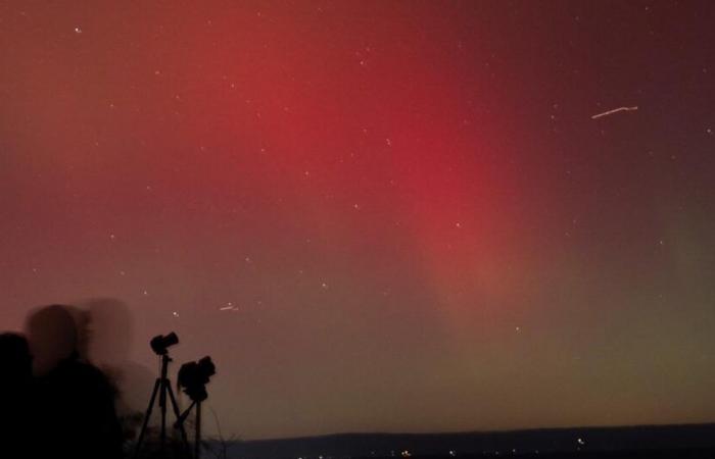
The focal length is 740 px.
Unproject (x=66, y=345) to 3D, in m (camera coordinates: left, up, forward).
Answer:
(1.14, -0.45, 2.90)

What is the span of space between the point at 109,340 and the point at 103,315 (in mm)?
267

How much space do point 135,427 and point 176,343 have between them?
1.15m

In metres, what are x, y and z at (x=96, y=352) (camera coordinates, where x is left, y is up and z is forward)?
(1.21, -0.57, 3.43)

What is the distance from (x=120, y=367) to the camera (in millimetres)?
4219

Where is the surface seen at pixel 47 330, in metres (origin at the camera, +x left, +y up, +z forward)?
(1.21, -0.40, 2.90)

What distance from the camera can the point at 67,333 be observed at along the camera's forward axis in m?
2.92

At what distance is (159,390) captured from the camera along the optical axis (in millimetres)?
4523

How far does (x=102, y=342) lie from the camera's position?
3520mm

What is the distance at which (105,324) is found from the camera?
12.2 ft

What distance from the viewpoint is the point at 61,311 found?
2.97 metres

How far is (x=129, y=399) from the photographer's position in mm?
4832

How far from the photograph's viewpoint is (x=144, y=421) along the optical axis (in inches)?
173

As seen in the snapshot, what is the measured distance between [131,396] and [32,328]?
2.00 meters

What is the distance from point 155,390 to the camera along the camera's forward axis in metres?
4.61
